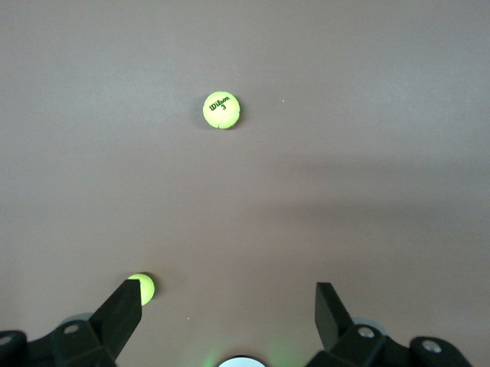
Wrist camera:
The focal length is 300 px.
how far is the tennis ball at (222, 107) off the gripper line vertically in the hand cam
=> 17.2cm up.
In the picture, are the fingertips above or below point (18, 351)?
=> Above.
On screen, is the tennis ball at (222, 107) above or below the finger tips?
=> Above.
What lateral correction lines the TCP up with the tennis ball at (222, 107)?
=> 3.5cm to the left.
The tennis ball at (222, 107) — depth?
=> 53.4cm.
